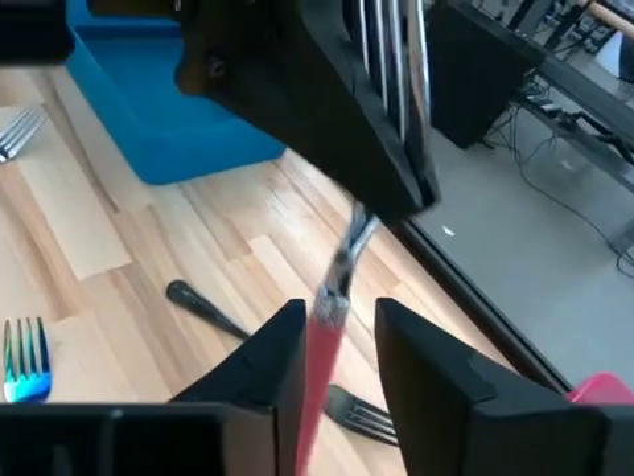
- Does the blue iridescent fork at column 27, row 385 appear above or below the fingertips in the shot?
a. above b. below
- b
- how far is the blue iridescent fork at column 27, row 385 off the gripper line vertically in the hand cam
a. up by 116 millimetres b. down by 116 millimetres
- b
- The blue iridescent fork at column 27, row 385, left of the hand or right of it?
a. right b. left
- b
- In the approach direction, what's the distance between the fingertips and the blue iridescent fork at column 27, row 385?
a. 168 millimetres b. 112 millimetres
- b
